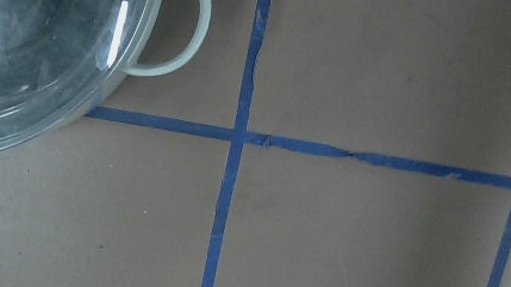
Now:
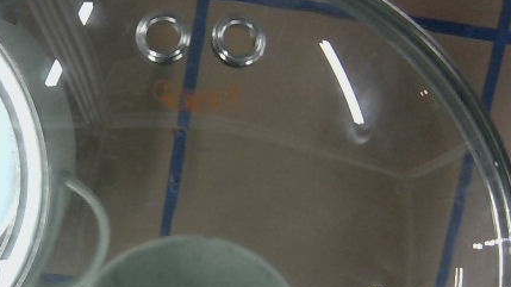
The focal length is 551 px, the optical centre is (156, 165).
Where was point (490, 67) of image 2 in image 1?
out of view
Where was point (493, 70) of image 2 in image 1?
out of view
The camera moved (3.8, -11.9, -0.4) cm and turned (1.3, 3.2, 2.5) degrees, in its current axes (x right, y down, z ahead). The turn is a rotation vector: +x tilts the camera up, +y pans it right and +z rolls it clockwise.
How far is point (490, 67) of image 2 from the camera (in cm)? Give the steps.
Same point in image 1: out of view, so can't triangulate
Depth ≈ 43.0 cm
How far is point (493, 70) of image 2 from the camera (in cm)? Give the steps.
Same point in image 1: out of view, so can't triangulate
Depth ≈ 43.0 cm
